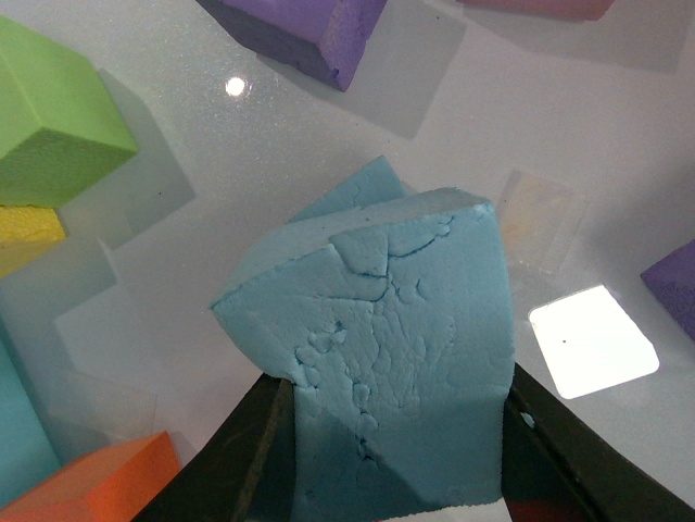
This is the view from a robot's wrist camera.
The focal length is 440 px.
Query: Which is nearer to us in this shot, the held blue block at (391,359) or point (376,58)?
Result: held blue block at (391,359)
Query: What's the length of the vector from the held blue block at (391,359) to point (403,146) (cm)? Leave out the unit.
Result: 15.2
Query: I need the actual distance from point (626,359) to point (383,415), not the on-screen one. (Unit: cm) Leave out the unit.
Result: 17.1
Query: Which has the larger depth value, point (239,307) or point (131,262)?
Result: point (131,262)
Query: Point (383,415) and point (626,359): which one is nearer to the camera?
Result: point (383,415)
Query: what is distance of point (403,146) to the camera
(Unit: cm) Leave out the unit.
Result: 21.2
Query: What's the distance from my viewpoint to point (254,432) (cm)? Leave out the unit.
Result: 7.0
